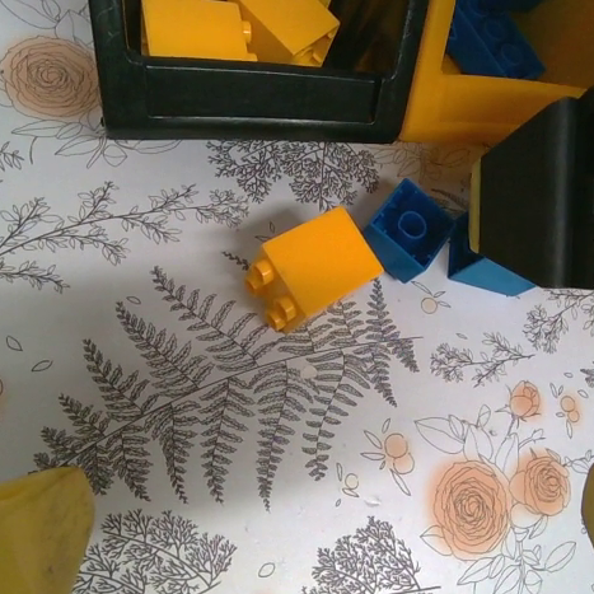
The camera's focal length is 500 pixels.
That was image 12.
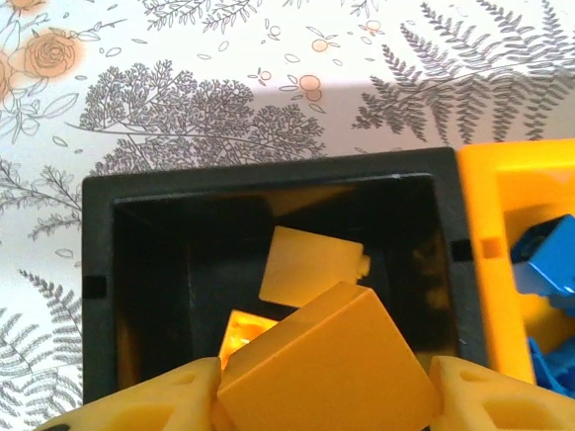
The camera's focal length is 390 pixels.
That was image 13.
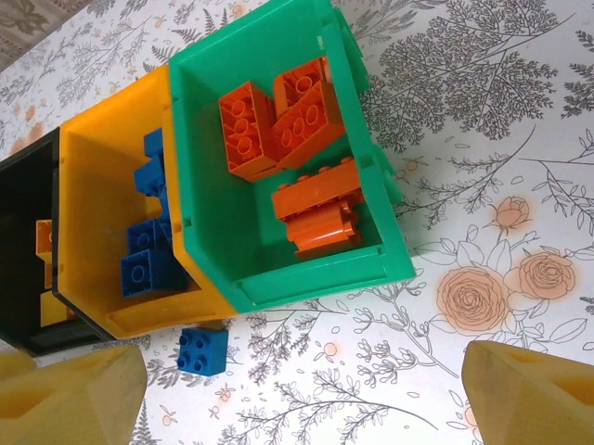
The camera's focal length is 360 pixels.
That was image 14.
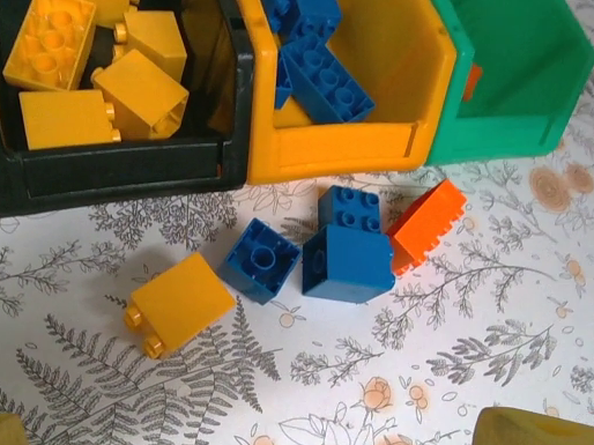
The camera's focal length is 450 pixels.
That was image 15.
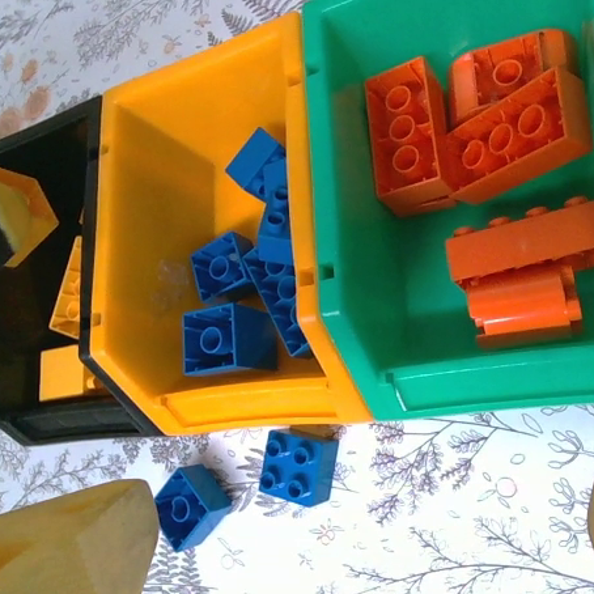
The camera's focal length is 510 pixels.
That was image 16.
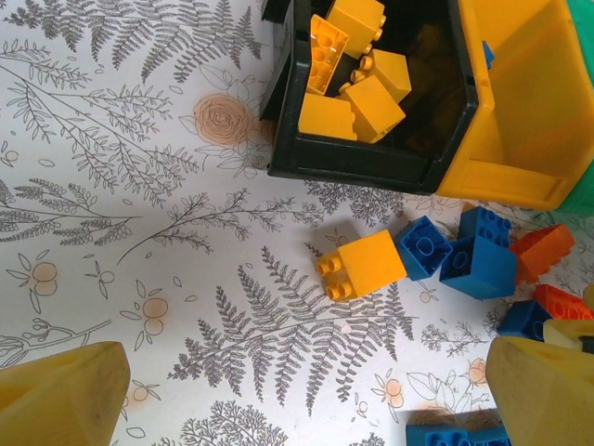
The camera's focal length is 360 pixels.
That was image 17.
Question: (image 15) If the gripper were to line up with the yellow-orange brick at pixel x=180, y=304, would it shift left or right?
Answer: Left

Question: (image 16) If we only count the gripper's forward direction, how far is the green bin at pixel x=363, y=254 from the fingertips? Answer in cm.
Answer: Roughly 13.1 centimeters

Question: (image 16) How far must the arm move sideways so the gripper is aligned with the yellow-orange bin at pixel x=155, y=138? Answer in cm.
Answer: Left: 11.6 centimeters

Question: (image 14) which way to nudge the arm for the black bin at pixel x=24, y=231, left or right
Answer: Left

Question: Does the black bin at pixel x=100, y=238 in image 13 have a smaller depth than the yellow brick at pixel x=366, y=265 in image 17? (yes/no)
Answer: Yes

